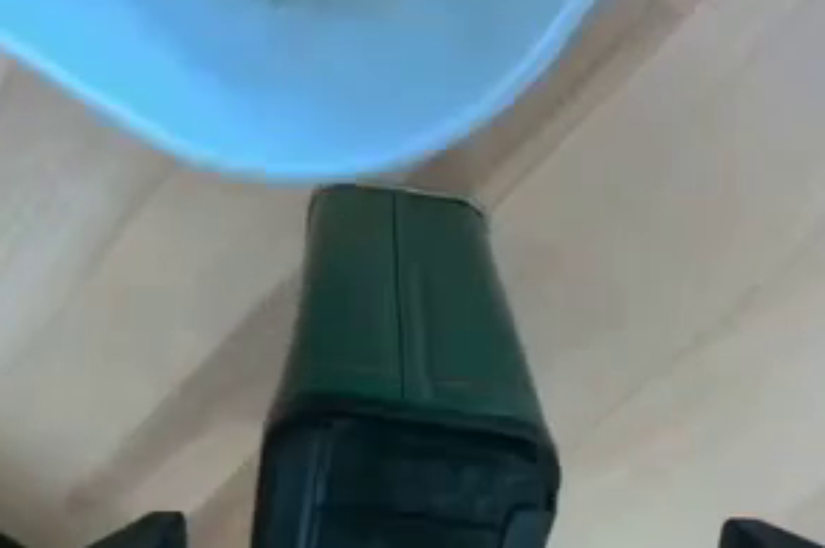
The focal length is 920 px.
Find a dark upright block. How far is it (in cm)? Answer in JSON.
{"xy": [399, 391], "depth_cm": 9.5}
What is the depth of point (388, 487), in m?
0.09
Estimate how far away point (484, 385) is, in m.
0.10
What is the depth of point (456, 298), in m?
0.12
